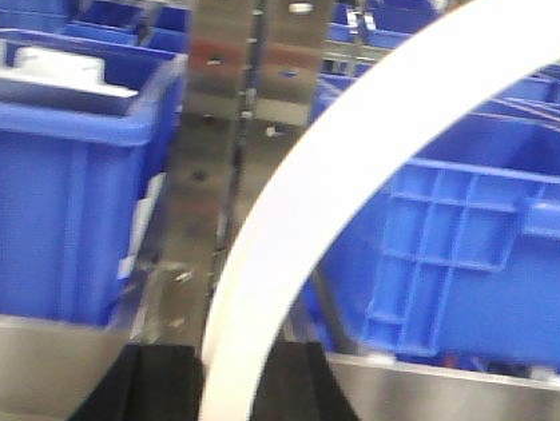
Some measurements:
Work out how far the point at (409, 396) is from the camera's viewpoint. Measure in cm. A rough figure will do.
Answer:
52 centimetres from the camera.
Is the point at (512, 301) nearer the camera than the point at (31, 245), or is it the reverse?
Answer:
Going with the point at (31, 245).
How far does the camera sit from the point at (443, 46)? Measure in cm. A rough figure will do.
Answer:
I'd say 10 centimetres.
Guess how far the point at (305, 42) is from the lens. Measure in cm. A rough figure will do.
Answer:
It's 52 centimetres away.
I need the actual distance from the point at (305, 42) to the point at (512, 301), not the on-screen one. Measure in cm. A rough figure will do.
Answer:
Just about 26 centimetres.
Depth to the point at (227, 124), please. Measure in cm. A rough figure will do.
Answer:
Somewhere near 53 centimetres.
